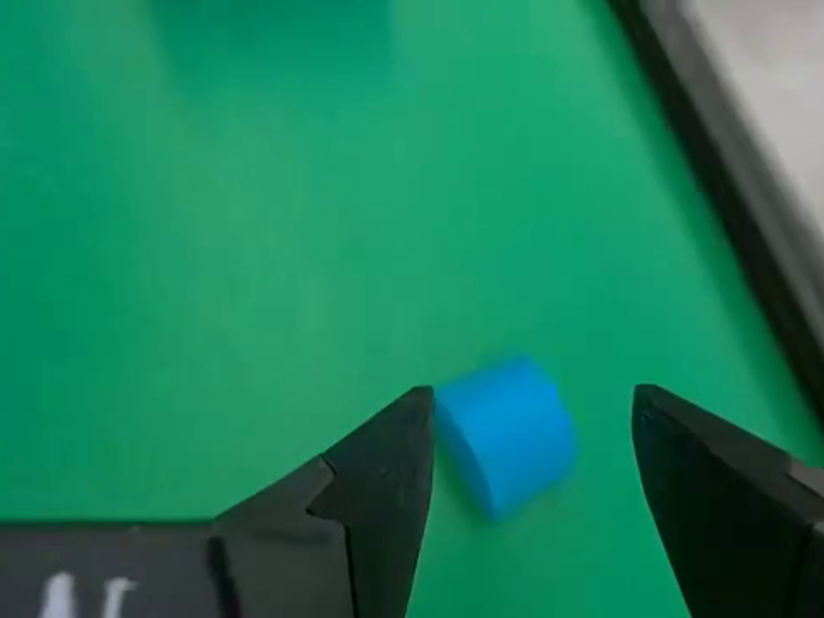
fingers -> the blue cylinder block: lateral, vertical, depth? Looks like 3 mm left, 28 mm down and 31 mm forward.
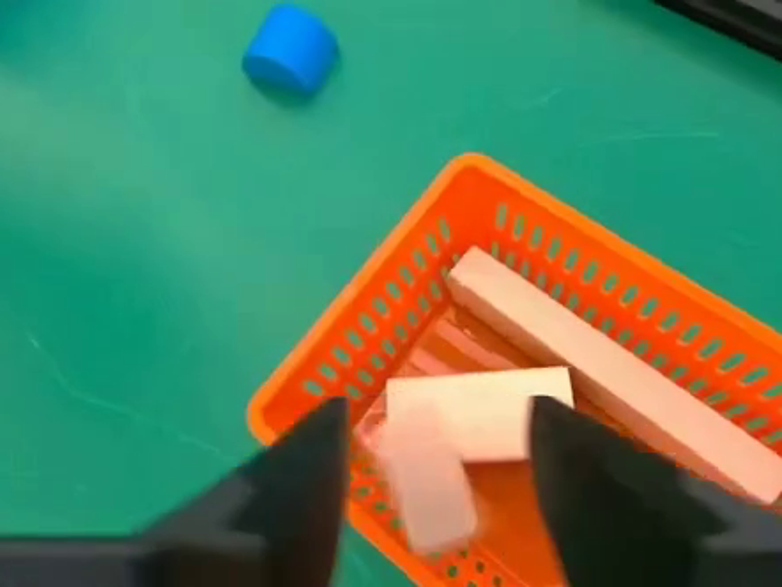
fingers -> the cream block: lateral, vertical, depth? Looks like 15 mm right, 39 mm down and 63 mm forward.
